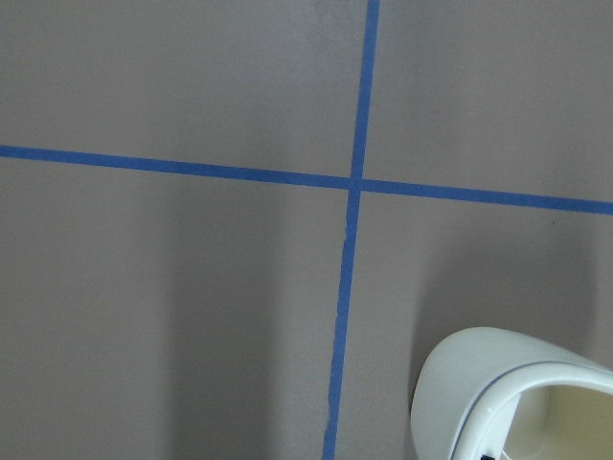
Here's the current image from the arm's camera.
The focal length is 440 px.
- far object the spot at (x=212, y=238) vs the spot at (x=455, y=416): the spot at (x=212, y=238)
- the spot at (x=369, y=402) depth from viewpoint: 0.369 meters
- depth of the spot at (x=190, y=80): 0.374 meters
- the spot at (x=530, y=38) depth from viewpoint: 0.364 meters
